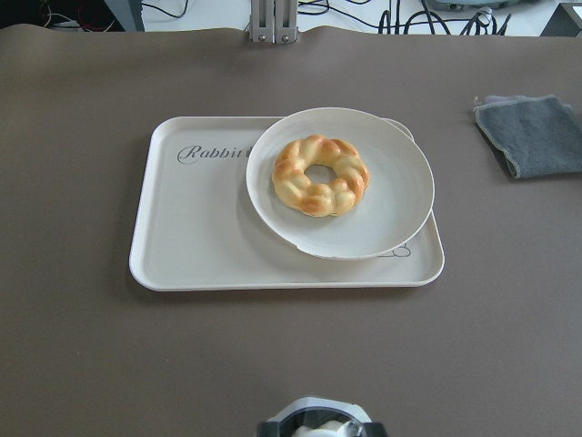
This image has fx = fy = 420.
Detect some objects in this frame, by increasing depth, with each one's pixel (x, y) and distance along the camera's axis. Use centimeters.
1. braided bread ring: [294, 188]; 43.4 cm
2. white rectangular tray: [197, 227]; 43.6 cm
3. white round plate: [398, 199]; 46.1 cm
4. blue-gray cloth: [536, 137]; 52.2 cm

